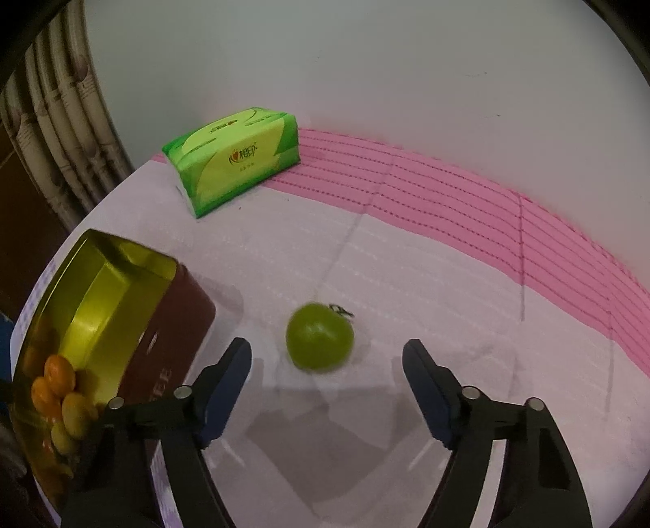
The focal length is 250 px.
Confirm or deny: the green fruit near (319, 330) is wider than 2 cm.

Yes

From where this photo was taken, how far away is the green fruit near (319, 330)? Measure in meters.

The depth is 0.122 m.

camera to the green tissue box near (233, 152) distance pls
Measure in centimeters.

Roughly 20.5 cm.

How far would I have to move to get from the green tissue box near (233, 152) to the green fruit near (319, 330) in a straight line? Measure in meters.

I get 0.185 m.

